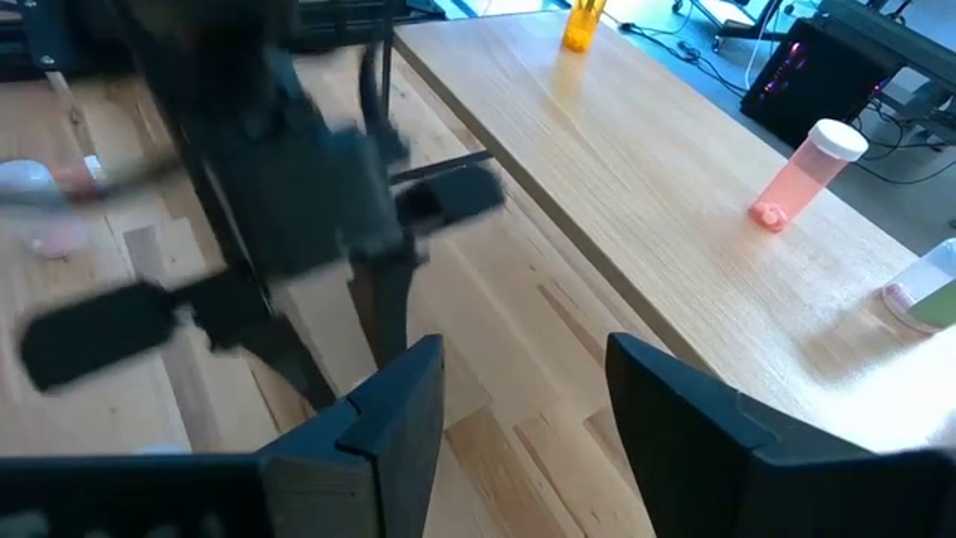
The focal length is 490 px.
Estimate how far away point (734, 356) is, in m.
0.22
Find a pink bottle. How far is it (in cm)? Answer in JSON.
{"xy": [834, 144], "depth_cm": 23.9}
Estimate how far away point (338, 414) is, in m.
0.07
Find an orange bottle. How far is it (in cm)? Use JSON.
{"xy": [572, 44], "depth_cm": 37.7}
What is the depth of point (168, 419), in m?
0.29
